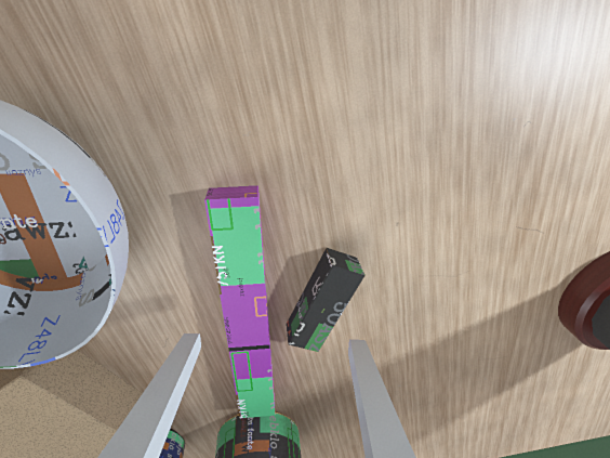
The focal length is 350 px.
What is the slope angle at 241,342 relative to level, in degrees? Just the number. 0
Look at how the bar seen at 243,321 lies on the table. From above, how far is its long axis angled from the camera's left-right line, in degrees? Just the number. 90
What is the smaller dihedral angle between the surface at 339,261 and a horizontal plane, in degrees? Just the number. 89
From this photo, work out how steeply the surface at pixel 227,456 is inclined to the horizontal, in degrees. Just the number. 90
